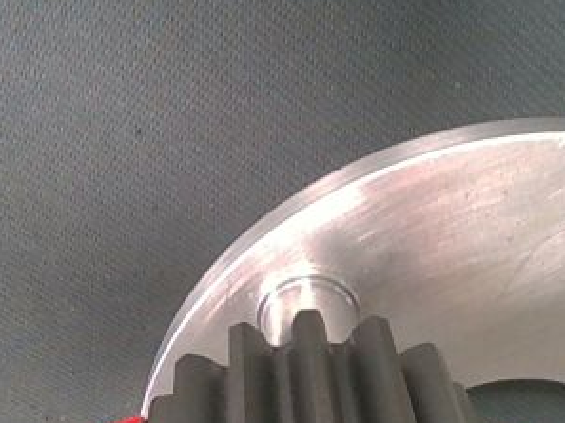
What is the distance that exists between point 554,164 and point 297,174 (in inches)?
1.52

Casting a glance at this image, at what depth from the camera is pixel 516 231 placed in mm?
116

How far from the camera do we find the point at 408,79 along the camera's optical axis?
117 mm

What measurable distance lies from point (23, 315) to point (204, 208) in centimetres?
3.9

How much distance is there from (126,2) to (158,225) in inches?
1.42

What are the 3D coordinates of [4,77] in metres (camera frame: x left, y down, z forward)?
(0.043, -0.021, 0.114)

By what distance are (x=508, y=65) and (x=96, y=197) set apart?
6.8cm

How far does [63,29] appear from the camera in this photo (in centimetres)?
11.2

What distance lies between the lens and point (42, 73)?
0.375ft

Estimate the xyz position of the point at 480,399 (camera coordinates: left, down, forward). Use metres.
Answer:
(-0.037, 0.035, 0.139)

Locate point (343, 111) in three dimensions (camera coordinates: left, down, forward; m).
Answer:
(-0.009, -0.015, 0.119)

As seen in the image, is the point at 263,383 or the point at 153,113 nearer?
the point at 263,383

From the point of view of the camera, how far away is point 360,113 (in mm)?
119

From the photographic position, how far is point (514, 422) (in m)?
0.141

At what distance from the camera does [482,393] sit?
0.138 meters

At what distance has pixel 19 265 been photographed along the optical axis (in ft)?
0.416

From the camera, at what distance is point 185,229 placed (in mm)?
125

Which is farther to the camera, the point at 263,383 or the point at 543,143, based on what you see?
the point at 543,143

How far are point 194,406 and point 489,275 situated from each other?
0.057 m

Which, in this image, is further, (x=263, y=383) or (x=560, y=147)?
(x=560, y=147)

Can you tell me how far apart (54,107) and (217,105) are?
0.084 ft
